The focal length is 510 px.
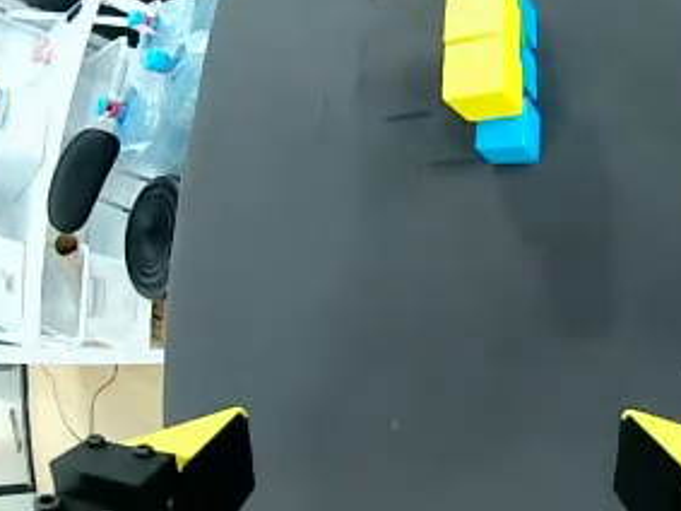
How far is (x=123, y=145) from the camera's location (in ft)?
4.351

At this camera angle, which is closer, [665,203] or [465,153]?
[665,203]

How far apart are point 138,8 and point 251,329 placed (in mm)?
1436

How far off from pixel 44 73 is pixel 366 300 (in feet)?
5.178

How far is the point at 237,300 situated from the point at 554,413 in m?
0.269

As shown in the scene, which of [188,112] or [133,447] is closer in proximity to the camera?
[133,447]

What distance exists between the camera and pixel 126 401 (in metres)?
1.891

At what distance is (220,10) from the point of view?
505 mm

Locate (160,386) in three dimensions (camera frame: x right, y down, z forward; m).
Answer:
(-0.677, 0.479, 1.748)

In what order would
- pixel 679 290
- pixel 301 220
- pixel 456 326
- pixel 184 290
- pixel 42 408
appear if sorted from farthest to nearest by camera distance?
pixel 42 408
pixel 184 290
pixel 301 220
pixel 456 326
pixel 679 290

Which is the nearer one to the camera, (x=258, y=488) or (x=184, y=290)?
(x=258, y=488)

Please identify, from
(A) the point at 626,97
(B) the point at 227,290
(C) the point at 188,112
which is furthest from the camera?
(C) the point at 188,112

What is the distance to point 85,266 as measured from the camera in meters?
1.394

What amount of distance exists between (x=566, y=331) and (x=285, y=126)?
0.901 feet

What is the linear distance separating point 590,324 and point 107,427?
7.282 feet

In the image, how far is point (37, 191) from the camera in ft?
4.205

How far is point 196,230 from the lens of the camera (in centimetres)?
46.8

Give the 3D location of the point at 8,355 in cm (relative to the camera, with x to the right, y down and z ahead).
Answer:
(-96.0, 28.7, 120.1)

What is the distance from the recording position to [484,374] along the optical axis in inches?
11.28

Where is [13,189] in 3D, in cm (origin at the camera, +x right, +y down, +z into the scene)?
(-103.4, -18.6, 133.3)

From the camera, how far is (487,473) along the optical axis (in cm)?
27.8

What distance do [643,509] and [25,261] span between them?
1.543m

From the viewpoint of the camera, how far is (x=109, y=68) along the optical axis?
1521 millimetres
